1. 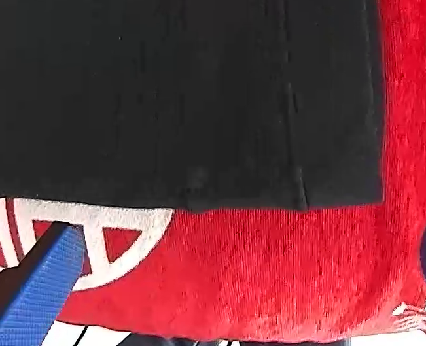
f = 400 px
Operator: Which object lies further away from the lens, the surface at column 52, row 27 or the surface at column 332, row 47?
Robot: the surface at column 52, row 27
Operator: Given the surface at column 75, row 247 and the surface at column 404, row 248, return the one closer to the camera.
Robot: the surface at column 75, row 247
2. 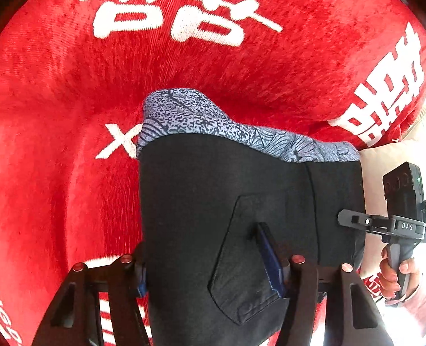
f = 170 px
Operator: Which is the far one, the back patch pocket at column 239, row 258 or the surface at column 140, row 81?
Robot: the surface at column 140, row 81
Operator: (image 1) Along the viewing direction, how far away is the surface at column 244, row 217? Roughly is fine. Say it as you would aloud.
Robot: two hundred seventy-nine millimetres
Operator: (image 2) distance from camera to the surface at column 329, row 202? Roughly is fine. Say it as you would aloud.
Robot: one hundred sixty-eight millimetres
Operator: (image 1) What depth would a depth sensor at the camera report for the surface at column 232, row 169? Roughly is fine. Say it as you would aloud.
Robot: two hundred eight millimetres
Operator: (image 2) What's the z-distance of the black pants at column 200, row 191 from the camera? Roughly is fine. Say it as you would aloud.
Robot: ninety-three millimetres
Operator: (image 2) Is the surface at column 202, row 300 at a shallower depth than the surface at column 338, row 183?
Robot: yes
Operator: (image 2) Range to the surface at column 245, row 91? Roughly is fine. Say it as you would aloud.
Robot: one hundred ninety-seven millimetres
